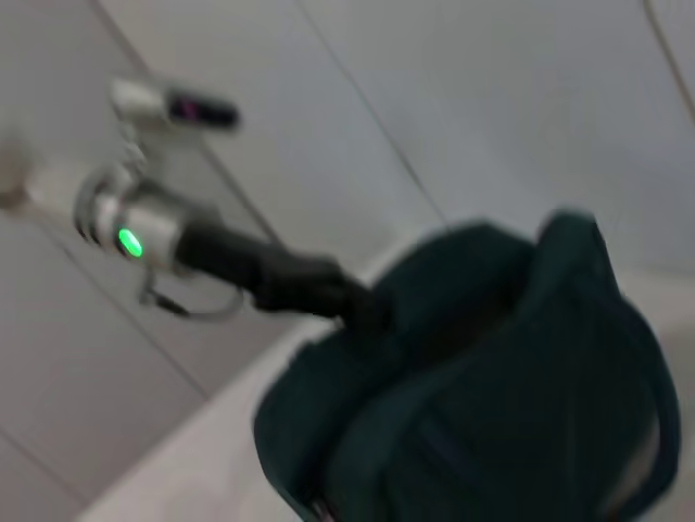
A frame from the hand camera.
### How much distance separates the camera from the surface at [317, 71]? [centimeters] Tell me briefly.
Seen from the camera, the surface at [317, 71] lies at a depth of 78.2 cm.

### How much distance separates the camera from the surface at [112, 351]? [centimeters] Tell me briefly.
Seen from the camera, the surface at [112, 351] lies at a depth of 135.3 cm.

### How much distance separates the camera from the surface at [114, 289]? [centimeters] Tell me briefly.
Seen from the camera, the surface at [114, 289] lies at a depth of 133.1 cm.

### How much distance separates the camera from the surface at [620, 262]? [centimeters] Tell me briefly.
Seen from the camera, the surface at [620, 262] lies at a depth of 59.4 cm.

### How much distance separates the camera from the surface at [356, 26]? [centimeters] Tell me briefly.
Seen from the camera, the surface at [356, 26] lies at a depth of 65.3 cm.

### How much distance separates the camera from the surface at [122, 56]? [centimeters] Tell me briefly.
Seen from the camera, the surface at [122, 56] lies at a depth of 133.2 cm.

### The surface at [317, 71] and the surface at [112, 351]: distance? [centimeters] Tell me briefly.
The surface at [112, 351] lies at a distance from the surface at [317, 71] of about 83.4 cm.

